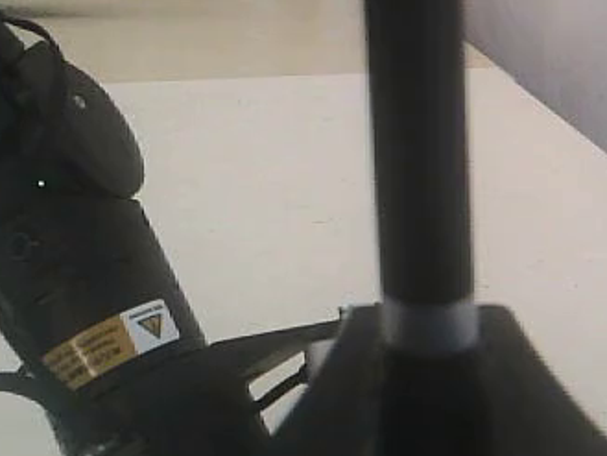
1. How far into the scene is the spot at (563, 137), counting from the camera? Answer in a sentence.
The z-distance from the camera to the spot at (563, 137) is 90.0 cm.
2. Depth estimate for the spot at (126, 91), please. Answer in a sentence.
The depth of the spot at (126, 91) is 103.9 cm.
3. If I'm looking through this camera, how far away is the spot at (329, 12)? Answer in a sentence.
The spot at (329, 12) has a depth from the camera of 146.5 cm.
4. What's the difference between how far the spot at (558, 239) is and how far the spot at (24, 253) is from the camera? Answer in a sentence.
Seen from the camera, the spot at (558, 239) lies further off than the spot at (24, 253) by about 35.8 cm.
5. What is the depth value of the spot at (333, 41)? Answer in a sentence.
The depth of the spot at (333, 41) is 126.5 cm.
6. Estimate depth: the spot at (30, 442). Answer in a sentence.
From where the picture was taken, the spot at (30, 442) is about 48.4 cm away.
